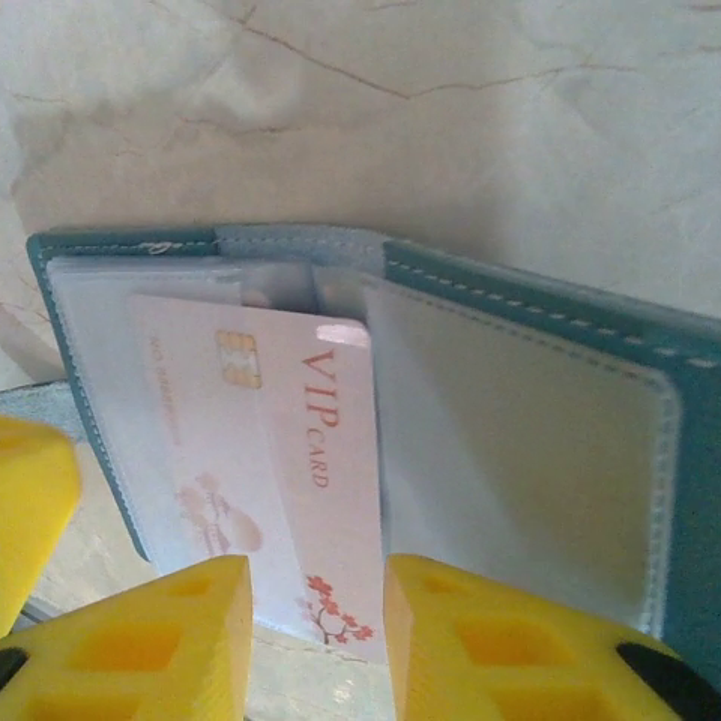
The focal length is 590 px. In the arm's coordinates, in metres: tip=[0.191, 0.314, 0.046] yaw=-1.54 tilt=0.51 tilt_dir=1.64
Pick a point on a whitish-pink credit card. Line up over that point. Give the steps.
Whitish-pink credit card: pixel (265, 391)
Going straight down, the gripper lands at: (379, 493)
Gap right in the image ~ -0.023 m
Gap up in the image ~ 0.018 m
Image right, in the arm's axes = (cos(yaw), sin(yaw)) = (cos(-1.54), sin(-1.54)) = (0.031, -1.000)
Image up, in the arm's axes = (-sin(yaw), cos(yaw)) = (1.000, 0.031)
Move = gap right * image right + gap up * image up = -0.023 * (0.031, -1.000) + 0.018 * (1.000, 0.031) = (0.017, 0.024) m
Goal = tip + move = (0.191, 0.314) + (0.017, 0.024) = (0.208, 0.338) m
Distance to move = sqrt(0.017**2 + 0.024**2) = 0.029 m
Lined up already (within 0.02 m)? 0.029 >= 0.02, so no
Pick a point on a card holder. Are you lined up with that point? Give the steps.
Card holder: pixel (589, 446)
Going straight down, the gripper lands at: (379, 493)
Gap right in the image ~ 0.033 m
Gap up in the image ~ 0.025 m
Image right, in the arm's axes = (cos(yaw), sin(yaw)) = (cos(-1.54), sin(-1.54)) = (0.031, -1.000)
Image up, in the arm's axes = (-sin(yaw), cos(yaw)) = (1.000, 0.031)
Move = gap right * image right + gap up * image up = 0.033 * (0.031, -1.000) + 0.025 * (1.000, 0.031) = (0.026, -0.032) m
Goal = tip + move = (0.191, 0.314) + (0.026, -0.032) = (0.217, 0.282) m
Distance to move = sqrt(0.026**2 + (-0.032)**2) = 0.041 m
Lined up (within 0.02 m)? 0.041 >= 0.02, so no
